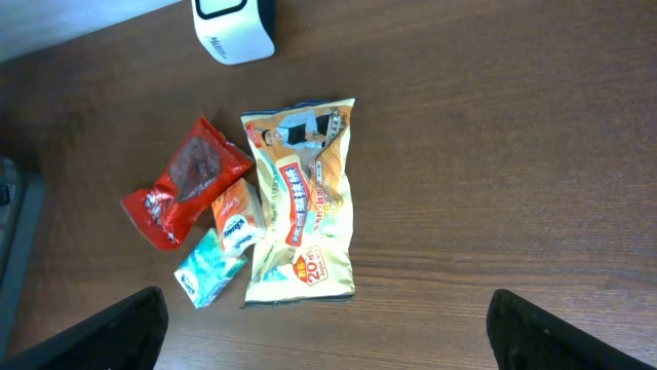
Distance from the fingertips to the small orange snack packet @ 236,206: 27.6 centimeters.
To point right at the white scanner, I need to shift 11.0 centimeters left and 8.3 centimeters up.
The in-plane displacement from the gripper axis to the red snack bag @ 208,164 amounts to 13.9 centimeters left and 7.1 centimeters down.
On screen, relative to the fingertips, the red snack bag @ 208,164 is higher.
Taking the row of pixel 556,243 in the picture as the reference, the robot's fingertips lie below it.
